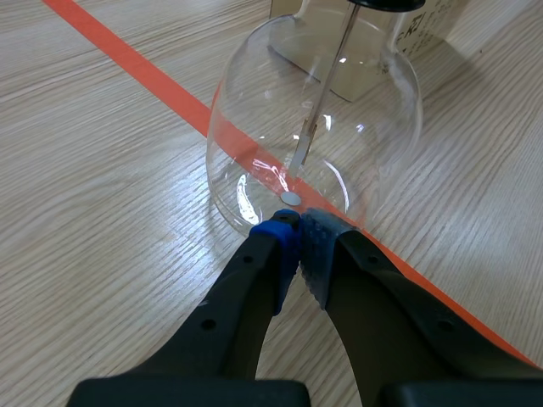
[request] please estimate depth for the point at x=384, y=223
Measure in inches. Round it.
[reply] 8 inches
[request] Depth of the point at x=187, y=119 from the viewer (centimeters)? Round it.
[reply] 22 centimeters
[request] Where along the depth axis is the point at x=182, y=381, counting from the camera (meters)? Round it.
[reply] 0.04 meters
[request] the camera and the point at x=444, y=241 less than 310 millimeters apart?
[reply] yes
